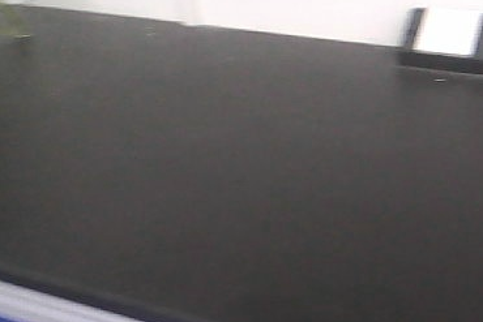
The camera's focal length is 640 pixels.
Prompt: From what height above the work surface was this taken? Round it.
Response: ~36 cm

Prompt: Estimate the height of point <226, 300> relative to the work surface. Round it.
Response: ~0 cm

